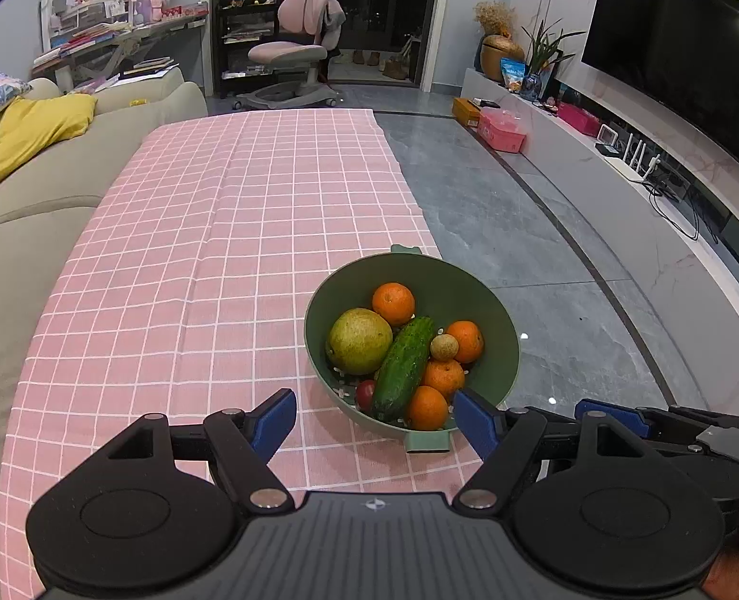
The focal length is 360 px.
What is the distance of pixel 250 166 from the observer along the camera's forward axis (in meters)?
0.645

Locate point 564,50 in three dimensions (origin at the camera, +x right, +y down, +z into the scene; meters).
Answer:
(1.167, -1.525, 1.521)

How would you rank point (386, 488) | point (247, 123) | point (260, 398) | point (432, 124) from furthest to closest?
point (432, 124)
point (247, 123)
point (260, 398)
point (386, 488)

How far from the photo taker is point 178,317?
1.272 feet

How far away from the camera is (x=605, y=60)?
1171mm

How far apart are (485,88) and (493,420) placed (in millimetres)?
2622

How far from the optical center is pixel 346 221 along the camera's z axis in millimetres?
539

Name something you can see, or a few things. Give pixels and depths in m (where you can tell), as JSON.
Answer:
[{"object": "cucumber", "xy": [403, 369], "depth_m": 0.298}, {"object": "green bowl", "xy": [488, 302], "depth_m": 0.354}, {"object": "yellow-green round fruit", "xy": [360, 341], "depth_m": 0.324}, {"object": "beige sofa", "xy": [34, 201]}, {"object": "small red fruit", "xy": [366, 393]}, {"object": "small tan fruit", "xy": [443, 347], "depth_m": 0.331}]

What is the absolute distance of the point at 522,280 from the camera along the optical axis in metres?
1.111

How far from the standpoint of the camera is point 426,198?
1381mm

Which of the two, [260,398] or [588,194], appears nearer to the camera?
[260,398]

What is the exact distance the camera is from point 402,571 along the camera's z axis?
4.2 centimetres

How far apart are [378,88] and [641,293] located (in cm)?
240.7

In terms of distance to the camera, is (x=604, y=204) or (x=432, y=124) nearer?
(x=604, y=204)

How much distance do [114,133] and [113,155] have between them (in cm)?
18.2

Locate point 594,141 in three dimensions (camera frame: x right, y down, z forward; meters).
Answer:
(1.163, -0.837, 1.446)

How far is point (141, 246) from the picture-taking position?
471mm

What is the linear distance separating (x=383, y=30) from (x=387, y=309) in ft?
13.115
